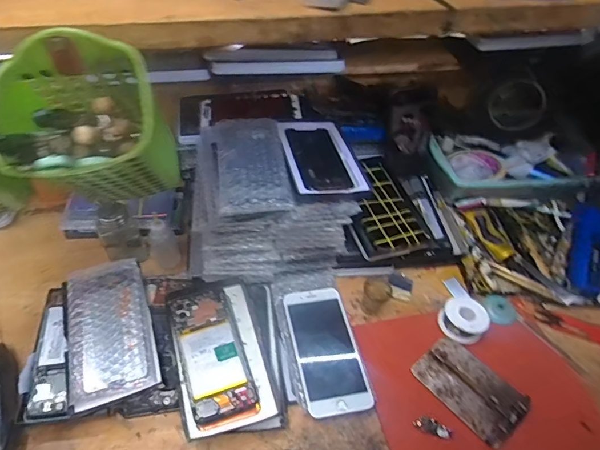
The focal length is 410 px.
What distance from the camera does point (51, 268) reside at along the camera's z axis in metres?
0.594

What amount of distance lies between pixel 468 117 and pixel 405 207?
0.888 ft

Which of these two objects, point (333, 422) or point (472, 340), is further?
point (472, 340)

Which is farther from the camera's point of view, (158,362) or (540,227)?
(540,227)

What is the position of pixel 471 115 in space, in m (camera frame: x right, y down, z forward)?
(0.300, -0.193, 0.760)

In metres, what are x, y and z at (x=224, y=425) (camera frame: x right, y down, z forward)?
(-0.082, 0.214, 0.435)

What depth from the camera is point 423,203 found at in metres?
0.660

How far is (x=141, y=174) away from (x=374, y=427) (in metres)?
0.380

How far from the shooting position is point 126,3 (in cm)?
27.0

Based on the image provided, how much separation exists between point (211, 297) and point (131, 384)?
137 mm

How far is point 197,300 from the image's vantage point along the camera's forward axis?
518 mm

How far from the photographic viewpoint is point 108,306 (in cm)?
48.8

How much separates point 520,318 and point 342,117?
0.377 m

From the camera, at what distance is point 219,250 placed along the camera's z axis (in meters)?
0.535

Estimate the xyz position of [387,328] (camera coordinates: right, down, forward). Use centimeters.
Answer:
(11.2, 13.3, 54.6)

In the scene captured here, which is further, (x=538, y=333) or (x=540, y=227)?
(x=540, y=227)

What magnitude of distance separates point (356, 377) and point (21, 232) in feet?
1.807

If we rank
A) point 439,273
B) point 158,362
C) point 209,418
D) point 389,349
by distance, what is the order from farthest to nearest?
point 439,273, point 389,349, point 158,362, point 209,418

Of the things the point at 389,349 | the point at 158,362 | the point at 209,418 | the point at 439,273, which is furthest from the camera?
the point at 439,273

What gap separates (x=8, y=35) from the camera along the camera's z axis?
24.7 centimetres

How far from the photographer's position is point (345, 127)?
66.0 cm

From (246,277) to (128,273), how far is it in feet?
0.513

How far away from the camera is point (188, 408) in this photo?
43.6 centimetres
